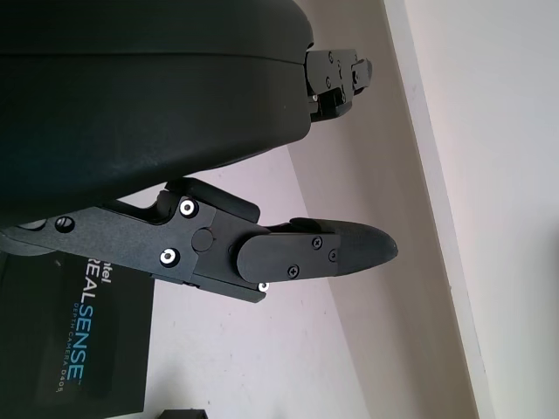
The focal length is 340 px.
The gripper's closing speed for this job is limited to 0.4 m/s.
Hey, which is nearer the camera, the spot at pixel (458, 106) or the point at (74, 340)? point at (74, 340)
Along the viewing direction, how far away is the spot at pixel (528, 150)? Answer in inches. 19
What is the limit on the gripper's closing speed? 0.4 m/s
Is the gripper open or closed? The gripper looks open, with a gap between its fingers.
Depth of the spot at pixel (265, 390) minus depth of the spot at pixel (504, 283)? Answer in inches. -8
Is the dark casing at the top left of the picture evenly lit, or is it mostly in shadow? It is mostly in shadow, with little detail showing on its surface.
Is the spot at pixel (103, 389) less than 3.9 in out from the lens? No.
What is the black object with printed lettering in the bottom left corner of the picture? Box
